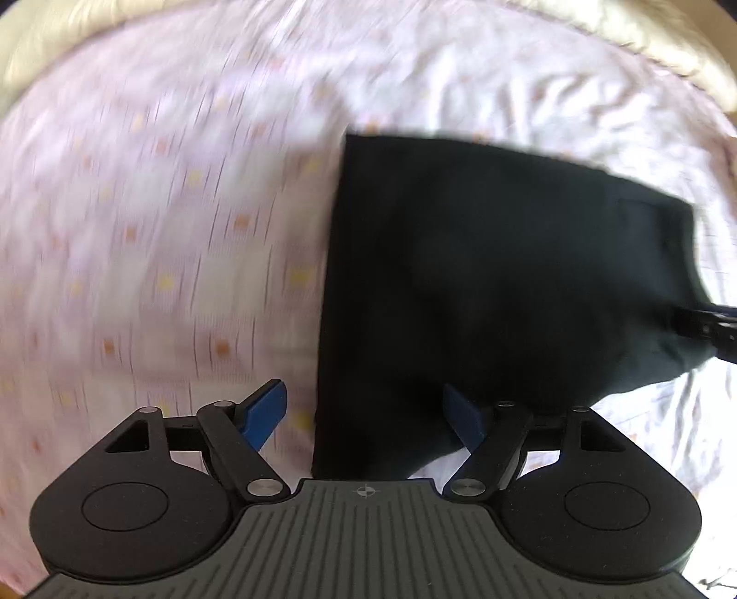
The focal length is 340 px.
Order the spot at [518, 325] and the spot at [295, 227] by distance to the camera: which is closest? Reply in plain English.
Going with the spot at [518, 325].
Along the viewing direction, how far away is the spot at [275, 214] in m? Reply in plain English.
That's 0.204m.
Work out how far the spot at [213, 112] is from the camera's viewpoint. (Unit: m) Reply in plain English.
Around 0.231m.
Looking at this photo, is the spot at [592, 299] or the spot at [121, 74] farther from where the picture was taken? Reply in plain English.
The farther one is the spot at [121, 74].
Estimate the distance from the camera to the spot at [129, 243]. (Unit: m) Reply in plain English.
About 0.195m.
What is the direct line distance between the spot at [121, 74] and the spot at [213, 112] in m? Reply in plain English.
It's about 0.212m.
